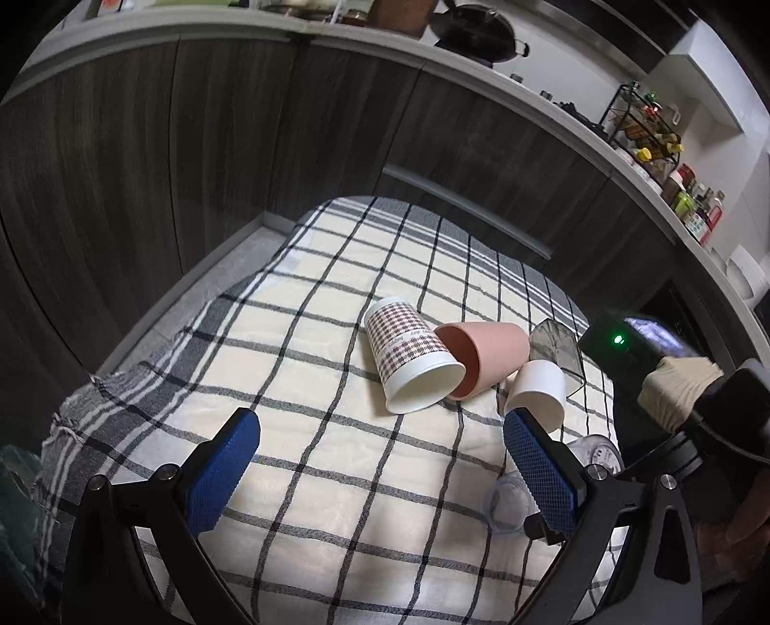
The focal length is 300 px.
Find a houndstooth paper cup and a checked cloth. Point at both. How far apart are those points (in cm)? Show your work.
Houndstooth paper cup: at (418, 372), depth ≈ 22.1 cm
Checked cloth: at (354, 517), depth ≈ 19.3 cm
Difference across the image ≈ 12.3 cm
Depth difference = 22.1 − 19.3 = 2.8 cm
Total distance = √(difference across the image² + depth difference²) = √(12.3² + 2.8²) = 12.6 cm
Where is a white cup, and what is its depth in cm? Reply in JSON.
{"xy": [538, 387], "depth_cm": 26.3}
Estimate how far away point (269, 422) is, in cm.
22.0
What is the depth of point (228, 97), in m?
0.489
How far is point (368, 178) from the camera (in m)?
0.838
